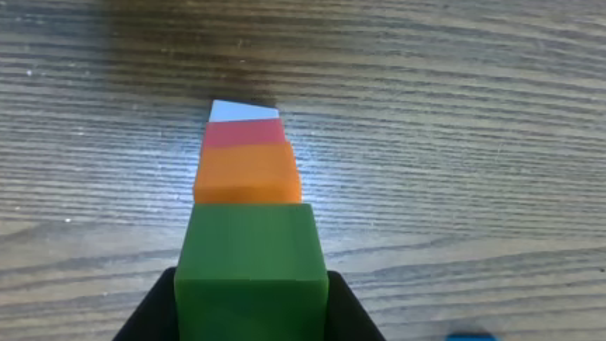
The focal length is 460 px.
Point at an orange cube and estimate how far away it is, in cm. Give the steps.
Pixel: (247, 173)
Edge pixels: (198, 172), (298, 172)
Span in pixels = 298 − 198 = 100 px
True span ≈ 2.5 cm
Depth = focal length × true span ÷ span in pixels = 460 × 2.5 ÷ 100 = 11.5 cm
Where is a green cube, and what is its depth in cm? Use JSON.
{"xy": [251, 258], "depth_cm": 8.4}
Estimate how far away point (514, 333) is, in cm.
22.6
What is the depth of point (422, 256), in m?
0.208
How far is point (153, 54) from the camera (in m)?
0.174
